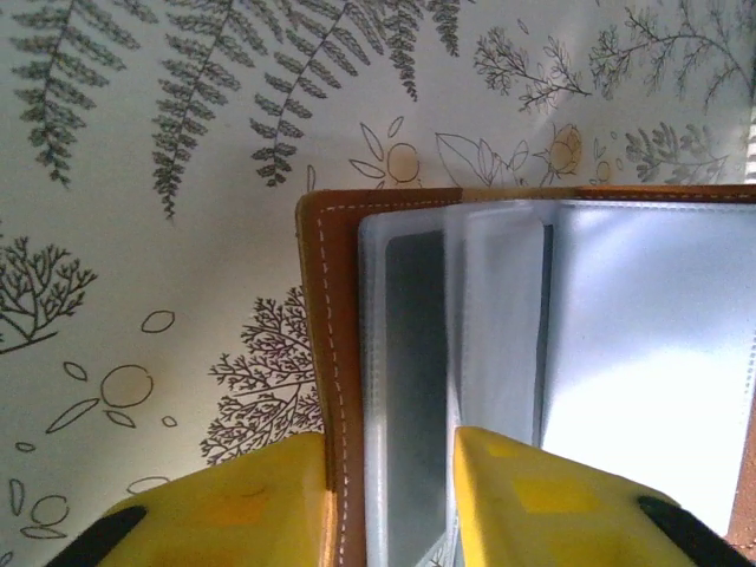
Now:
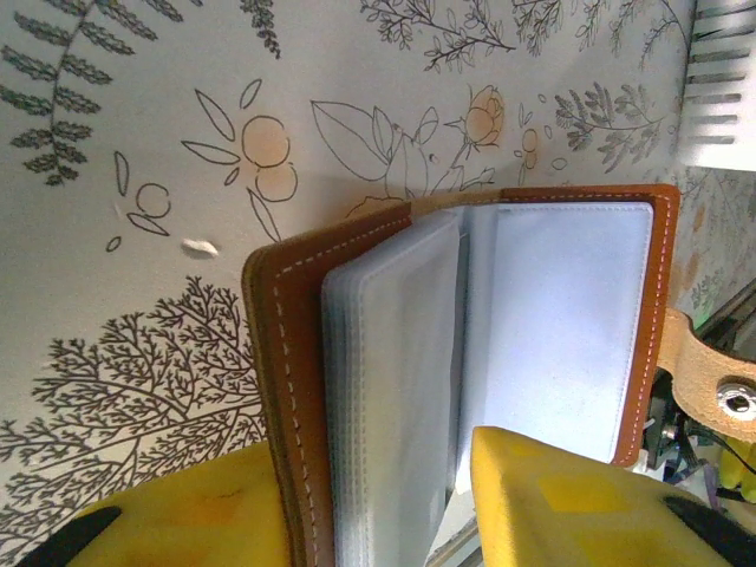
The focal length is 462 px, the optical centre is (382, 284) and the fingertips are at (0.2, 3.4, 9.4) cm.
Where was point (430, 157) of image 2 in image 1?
[521, 181]
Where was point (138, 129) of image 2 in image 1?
[324, 150]
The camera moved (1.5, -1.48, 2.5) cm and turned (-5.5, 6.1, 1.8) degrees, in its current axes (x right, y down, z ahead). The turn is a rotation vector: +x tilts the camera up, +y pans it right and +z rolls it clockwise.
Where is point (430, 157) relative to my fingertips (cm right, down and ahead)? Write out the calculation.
Same point in image 1: (521, 181)
Lens distortion: small
Without the rotation = (521, 181) rotated by (5.5, -6.1, -1.8) degrees = (468, 133)
Shift in x = 468 - 430 = 38 px
Pixels from centre = 468 - 382 = 86 px
Depth = (focal length * move right - pixels from centre * move ahead) / shift = (462 * 1.5 - 86 * 2.5) / 38 = (693 - 215) / 38 = 478 / 38 = 12.6 cm
Right of the camera = (x - centre x) * depth / focal length = (430 - 382) * 12.6 / 462 = 1.3 cm
Down from the camera = (y - centre y) * depth / focal length = (157 - 284) * 12.6 / 462 = -3.5 cm
From the fingertips = (right, down, depth) - fingertips = (1.3, -3.5, 12.6) - (0.2, 3.4, 9.4) = (1.1, -6.9, 3.2) cm
Between the fingers? no
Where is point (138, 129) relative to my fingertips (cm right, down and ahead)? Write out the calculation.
Same point in image 1: (324, 150)
Lens distortion: small
Without the rotation = (324, 150) rotated by (5.5, -6.1, -1.8) degrees = (265, 100)
Shift in x = 265 - 138 = 127 px
Pixels from centre = 265 - 382 = -117 px
Depth = (focal length * move right - pixels from centre * move ahead) / shift = (462 * 1.5 - (-117) * 2.5) / 127 = (693 - (-292.5)) / 127 = 985.5 / 127 = 7.8 cm
Right of the camera = (x - centre x) * depth / focal length = (138 - 382) * 7.8 / 462 = -4.1 cm
Down from the camera = (y - centre y) * depth / focal length = (129 - 284) * 7.8 / 462 = -2.6 cm
From the fingertips = (right, down, depth) - fingertips = (-4.1, -2.6, 7.8) - (0.2, 3.4, 9.4) = (-4.3, -6.0, -1.6) cm
Between the fingers? no
